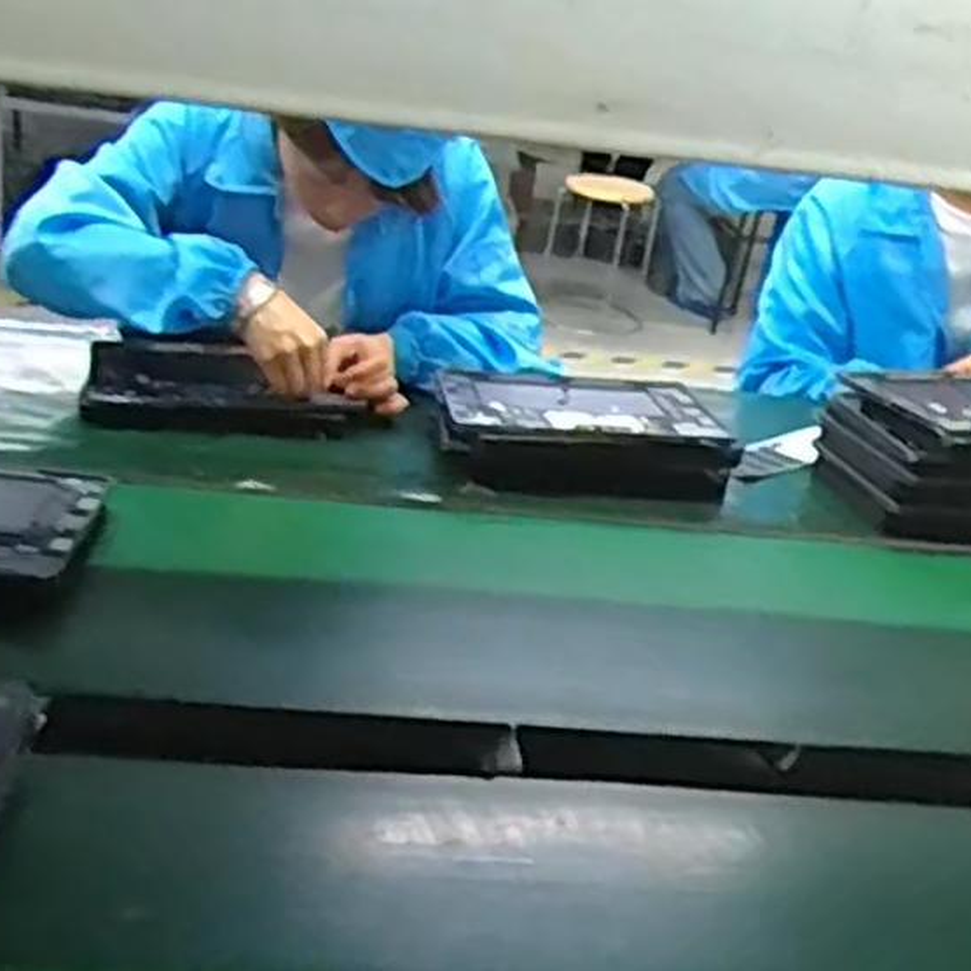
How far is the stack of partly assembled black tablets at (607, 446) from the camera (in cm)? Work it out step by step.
Opposite edges: (439, 430), (742, 446)
Physical size ≈ 28.3 cm
Apparent size = sqrt((742 - 439)^2 + (446 - 430)^2) = 303 px
Focal length ≈ 1210 px
Depth = focal length * physical size / apparent size = 1210 * 28.3 / 303 = 113.0 cm
